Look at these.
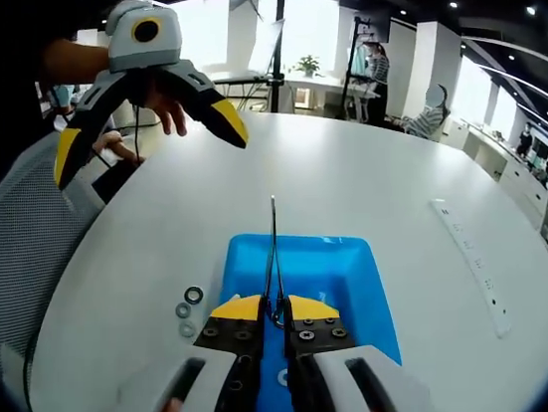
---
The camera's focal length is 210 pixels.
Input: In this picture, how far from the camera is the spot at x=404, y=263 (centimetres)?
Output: Approx. 21.9 cm.
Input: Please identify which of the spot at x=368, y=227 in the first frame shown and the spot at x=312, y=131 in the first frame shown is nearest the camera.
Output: The spot at x=368, y=227 in the first frame shown.
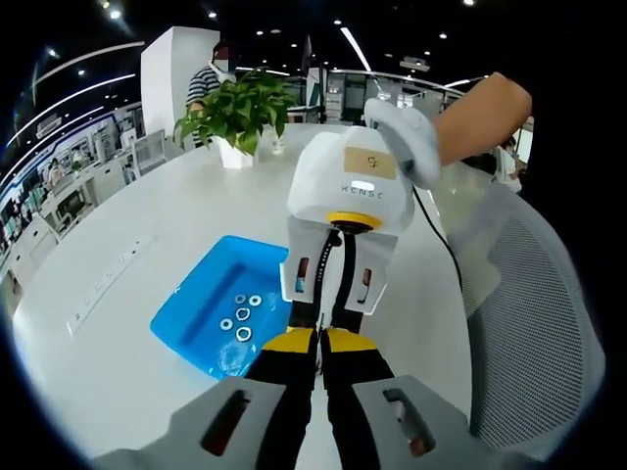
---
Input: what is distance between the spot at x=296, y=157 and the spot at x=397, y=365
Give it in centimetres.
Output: Approx. 72.7 cm.
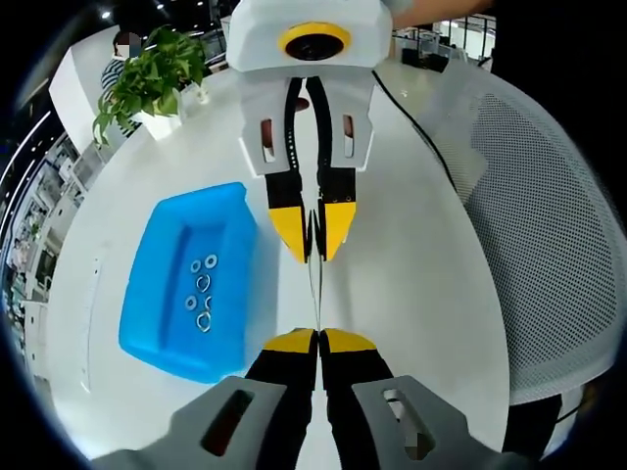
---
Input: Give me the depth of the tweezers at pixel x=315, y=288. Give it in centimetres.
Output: Approx. 17.1 cm.
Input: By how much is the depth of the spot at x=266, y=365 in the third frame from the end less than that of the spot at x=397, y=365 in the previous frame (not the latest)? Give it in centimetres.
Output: 4.6 cm.
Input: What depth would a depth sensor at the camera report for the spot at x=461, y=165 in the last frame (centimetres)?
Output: Approx. 22.9 cm.
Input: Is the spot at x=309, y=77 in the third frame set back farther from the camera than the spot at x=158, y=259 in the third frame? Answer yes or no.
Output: No.
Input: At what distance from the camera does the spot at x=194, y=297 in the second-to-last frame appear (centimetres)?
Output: Approx. 21.3 cm.
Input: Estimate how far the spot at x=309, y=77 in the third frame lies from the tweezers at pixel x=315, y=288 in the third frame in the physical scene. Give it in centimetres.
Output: Approx. 15.9 cm.
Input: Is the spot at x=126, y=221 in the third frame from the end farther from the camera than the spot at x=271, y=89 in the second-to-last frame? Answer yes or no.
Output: No.
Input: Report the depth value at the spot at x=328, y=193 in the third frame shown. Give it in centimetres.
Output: Approx. 12.6 cm.
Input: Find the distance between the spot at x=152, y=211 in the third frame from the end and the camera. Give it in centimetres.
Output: Approx. 26.3 cm.
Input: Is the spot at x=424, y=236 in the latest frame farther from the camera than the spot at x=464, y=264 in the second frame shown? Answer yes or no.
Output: No.
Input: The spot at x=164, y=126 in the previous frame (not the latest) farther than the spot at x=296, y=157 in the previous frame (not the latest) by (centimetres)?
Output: Approx. 135.2 cm.
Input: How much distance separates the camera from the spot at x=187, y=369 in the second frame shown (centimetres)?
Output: Approx. 16.0 cm.
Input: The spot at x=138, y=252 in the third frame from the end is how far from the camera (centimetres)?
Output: Approx. 20.7 cm.
